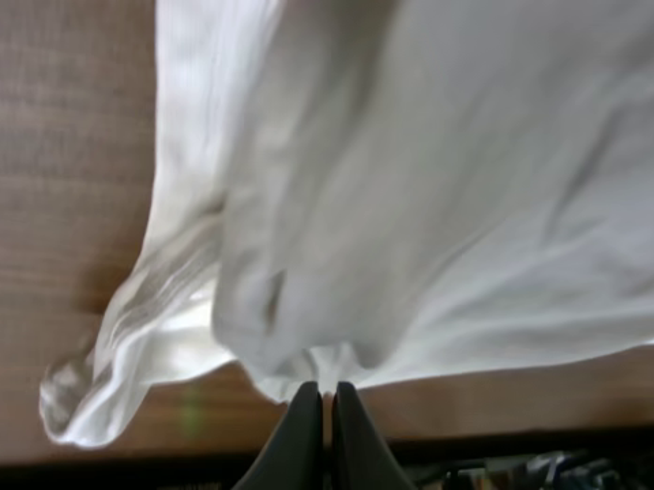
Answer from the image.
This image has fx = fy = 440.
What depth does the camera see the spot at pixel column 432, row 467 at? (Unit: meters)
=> 0.389 m
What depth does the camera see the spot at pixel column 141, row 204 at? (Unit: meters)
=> 0.124 m
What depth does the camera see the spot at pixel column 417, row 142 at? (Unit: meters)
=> 0.113 m
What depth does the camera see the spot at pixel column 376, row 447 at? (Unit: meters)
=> 0.065 m
